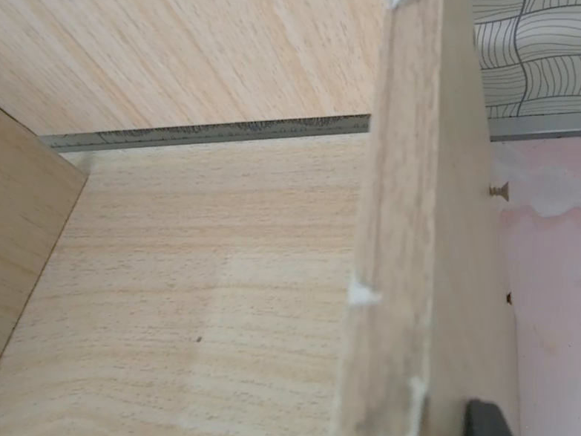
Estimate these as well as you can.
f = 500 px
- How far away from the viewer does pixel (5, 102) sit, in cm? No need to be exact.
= 23
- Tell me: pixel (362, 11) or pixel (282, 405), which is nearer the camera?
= pixel (362, 11)
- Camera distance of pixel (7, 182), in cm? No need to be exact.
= 25
